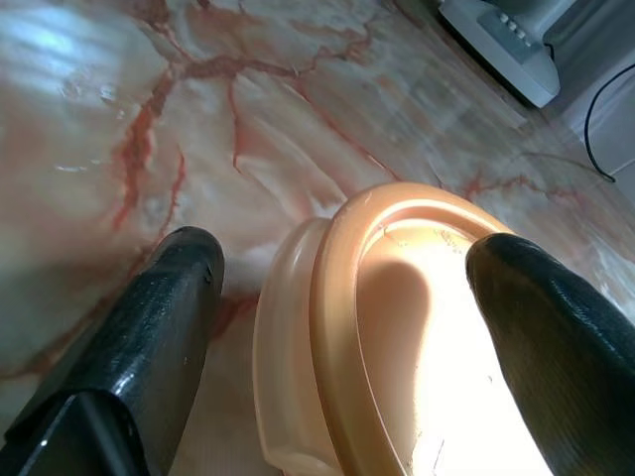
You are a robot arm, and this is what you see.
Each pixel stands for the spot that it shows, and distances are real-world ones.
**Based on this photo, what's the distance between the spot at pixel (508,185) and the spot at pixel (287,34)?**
22.3 centimeters

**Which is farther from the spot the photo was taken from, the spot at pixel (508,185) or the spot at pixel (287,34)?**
The spot at pixel (508,185)

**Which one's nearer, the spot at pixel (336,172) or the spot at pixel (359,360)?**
The spot at pixel (359,360)

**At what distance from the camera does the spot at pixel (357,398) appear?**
7.2 centimeters

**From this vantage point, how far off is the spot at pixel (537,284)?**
7.5 centimeters

